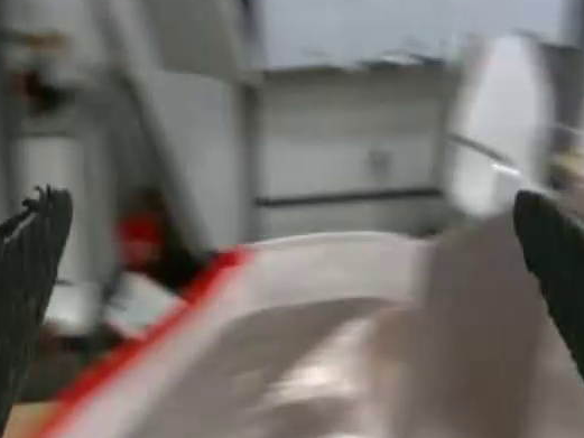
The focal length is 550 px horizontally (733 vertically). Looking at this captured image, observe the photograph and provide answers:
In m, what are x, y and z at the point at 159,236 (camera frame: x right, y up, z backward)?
(-0.692, -0.068, -2.800)

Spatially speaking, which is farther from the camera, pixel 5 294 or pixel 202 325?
pixel 202 325

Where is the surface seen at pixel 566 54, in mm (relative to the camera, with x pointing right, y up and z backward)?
(1441, 655, -2959)

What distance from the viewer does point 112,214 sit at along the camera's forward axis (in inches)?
94.17

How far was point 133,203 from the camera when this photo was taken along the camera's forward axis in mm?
2904

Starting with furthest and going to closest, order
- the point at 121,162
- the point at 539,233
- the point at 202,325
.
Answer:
the point at 121,162
the point at 202,325
the point at 539,233

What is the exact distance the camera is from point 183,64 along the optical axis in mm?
1848

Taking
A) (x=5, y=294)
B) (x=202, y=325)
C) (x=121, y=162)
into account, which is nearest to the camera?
(x=5, y=294)

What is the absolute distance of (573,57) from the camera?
297.2cm

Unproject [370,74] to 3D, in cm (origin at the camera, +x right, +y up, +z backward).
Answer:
(41.7, 59.0, -298.2)

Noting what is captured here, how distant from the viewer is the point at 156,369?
9.19 inches

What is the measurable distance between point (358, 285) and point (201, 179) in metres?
2.718

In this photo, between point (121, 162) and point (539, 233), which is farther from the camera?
point (121, 162)

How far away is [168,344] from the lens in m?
0.238

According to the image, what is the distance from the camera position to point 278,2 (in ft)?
8.548

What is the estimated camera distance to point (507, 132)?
2371 mm

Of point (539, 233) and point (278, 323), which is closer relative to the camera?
point (539, 233)

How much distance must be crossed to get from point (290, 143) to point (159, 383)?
279.2cm

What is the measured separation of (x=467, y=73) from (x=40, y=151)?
165.4 centimetres

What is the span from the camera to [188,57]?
180.6 cm

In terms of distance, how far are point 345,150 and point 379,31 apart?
549 millimetres

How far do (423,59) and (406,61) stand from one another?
0.291 ft

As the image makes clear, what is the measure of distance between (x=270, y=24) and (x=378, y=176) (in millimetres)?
943
